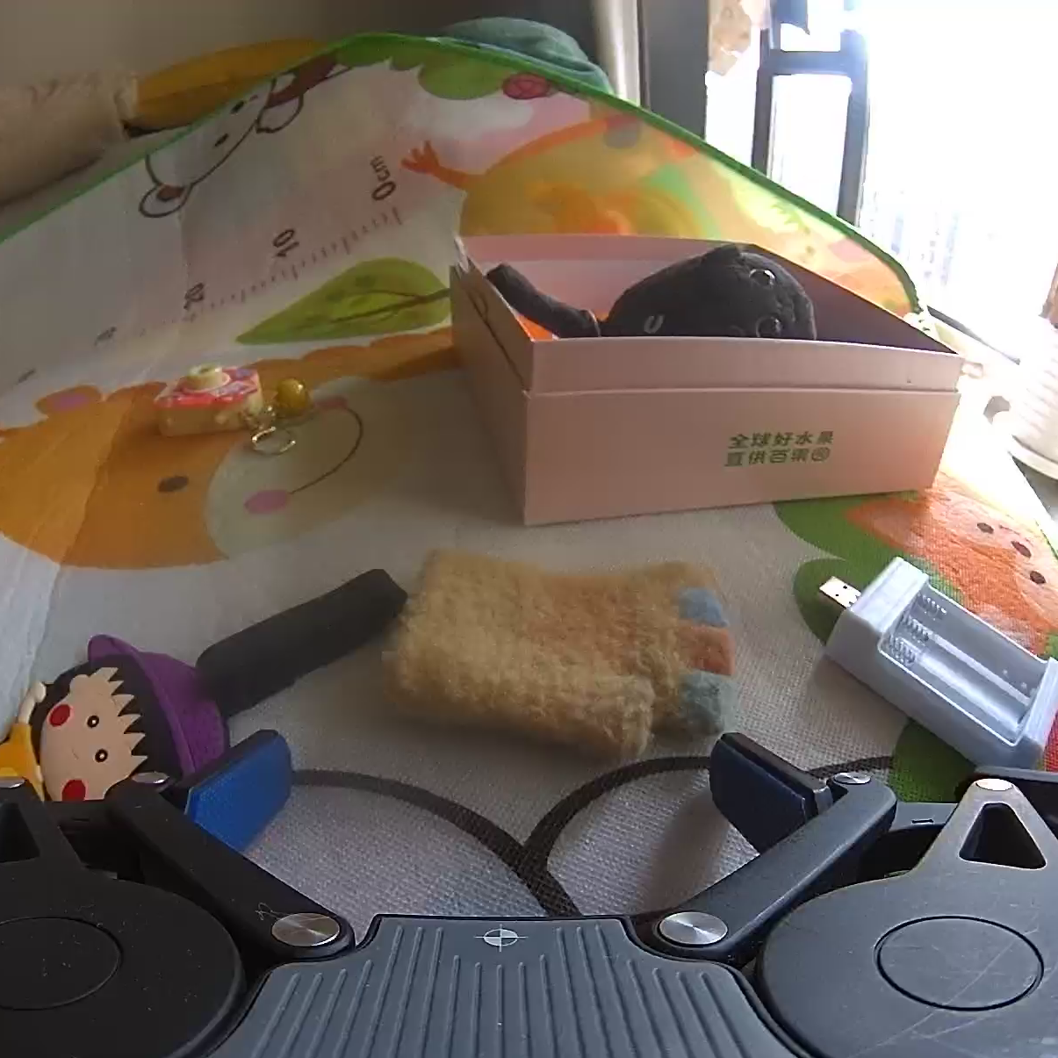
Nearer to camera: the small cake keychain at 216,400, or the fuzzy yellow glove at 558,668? The fuzzy yellow glove is closer to the camera.
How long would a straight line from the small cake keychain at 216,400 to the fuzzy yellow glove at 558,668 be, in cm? About 22.6 cm, straight-line.
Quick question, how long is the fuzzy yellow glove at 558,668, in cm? It measures roughly 9.2 cm.
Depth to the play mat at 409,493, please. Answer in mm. 253 mm.
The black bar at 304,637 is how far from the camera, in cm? 17.6 cm, roughly.
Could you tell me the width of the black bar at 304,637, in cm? Somewhere near 1.9 cm.
